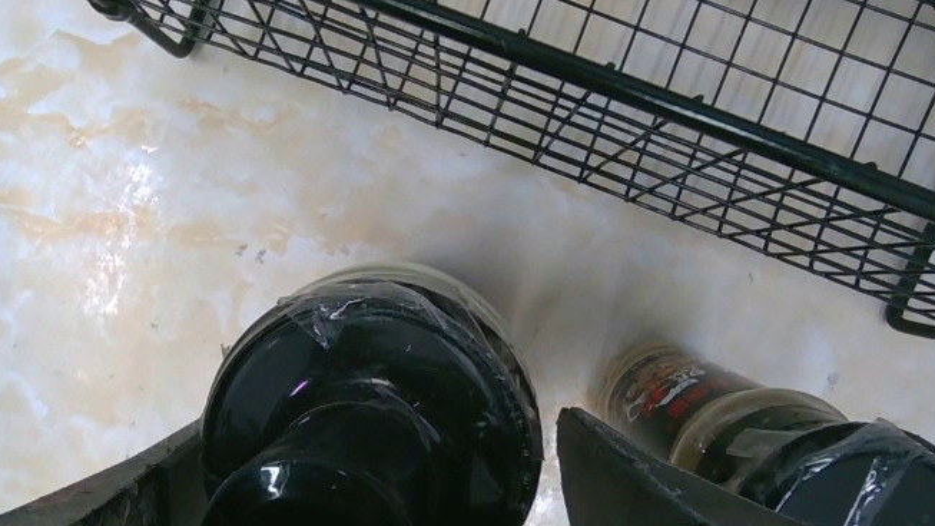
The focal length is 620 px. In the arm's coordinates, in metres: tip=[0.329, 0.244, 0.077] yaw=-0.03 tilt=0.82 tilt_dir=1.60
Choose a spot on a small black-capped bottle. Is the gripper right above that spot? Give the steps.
Small black-capped bottle: pixel (374, 456)
Spot straight below the gripper: (397, 420)
Offset right in the picture ≈ 0.002 m
Offset up in the picture ≈ 0.009 m, ignoring height (the point only appears below the landing spot because of the viewpoint)
Picture right, in the arm's axes = (cos(yaw), sin(yaw)) = (cos(-0.03), sin(-0.03)) = (1.000, -0.030)
Picture up, in the arm's axes = (-sin(yaw), cos(yaw)) = (0.030, 1.000)
Move = offset right * picture right + offset up * picture up = 0.002 * (1.000, -0.030) + 0.009 * (0.030, 1.000) = (0.002, 0.009) m
Goal = tip + move = (0.329, 0.244) + (0.002, 0.009) = (0.331, 0.253) m
Length of the move = sqrt(0.002^2 + 0.009^2) = 0.009 m
Lined up (within 0.02 m)? 0.009 < 0.02, so yes
